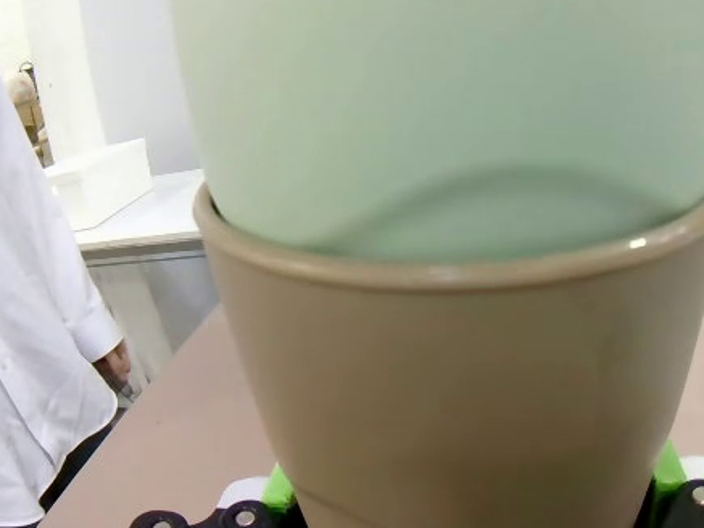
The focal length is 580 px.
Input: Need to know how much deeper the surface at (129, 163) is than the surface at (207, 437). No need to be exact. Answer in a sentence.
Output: The front-to-back separation from the surface at (207, 437) back to the surface at (129, 163) is 95cm.
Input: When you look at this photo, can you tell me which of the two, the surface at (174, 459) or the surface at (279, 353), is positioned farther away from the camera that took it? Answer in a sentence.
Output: Ranking the surface at (174, 459) and the surface at (279, 353) by depth, the farther comes out as the surface at (174, 459).
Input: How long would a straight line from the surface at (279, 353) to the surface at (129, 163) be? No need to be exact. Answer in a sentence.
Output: The Euclidean distance from the surface at (279, 353) to the surface at (129, 163) measures 150cm.
